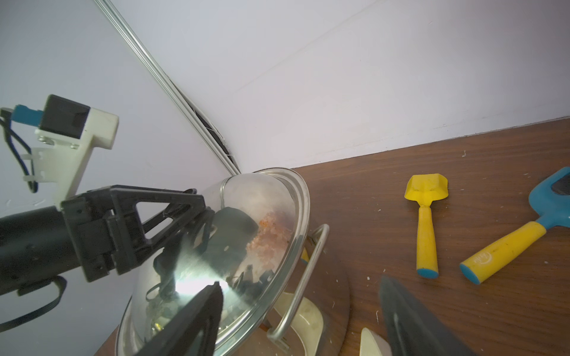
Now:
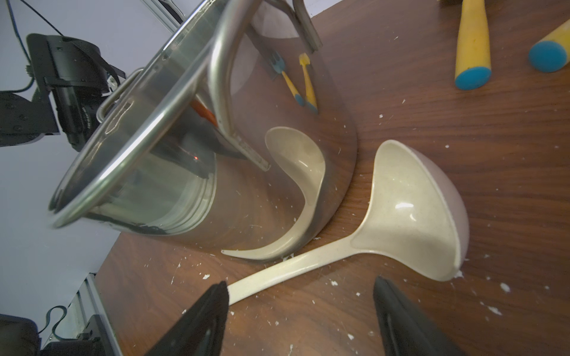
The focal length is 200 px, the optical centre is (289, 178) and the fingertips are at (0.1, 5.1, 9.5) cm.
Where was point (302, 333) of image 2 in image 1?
out of view
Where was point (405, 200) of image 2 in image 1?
out of view
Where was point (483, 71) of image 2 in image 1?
[432, 272]
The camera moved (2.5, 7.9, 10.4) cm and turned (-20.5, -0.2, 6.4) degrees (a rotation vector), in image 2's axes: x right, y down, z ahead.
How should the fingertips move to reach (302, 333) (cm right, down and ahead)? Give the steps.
In image 1: out of view, so can't triangulate
Depth ≈ 17.5 cm
Right of the camera ≈ 1.1 cm
Down from the camera ≈ 12.6 cm
From the fingertips = (right, down, depth) − fingertips = (1.1, 12.6, 17.5) − (0.1, 5.1, 9.5) = (1.0, 7.5, 8.0) cm
Between the fingers? no
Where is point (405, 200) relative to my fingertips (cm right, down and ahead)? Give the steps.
In image 1: out of view, so can't triangulate
Depth ≈ 14.3 cm
Right of the camera = (x − centre x) × depth / focal length = (405 − 289) × 14.3 / 200 = 8.3 cm
Down from the camera = (y − centre y) × depth / focal length = (200 − 178) × 14.3 / 200 = 1.6 cm
From the fingertips = (right, down, depth) − fingertips = (8.3, 1.6, 14.3) − (0.1, 5.1, 9.5) = (8.2, -3.5, 4.8) cm
Between the fingers? no
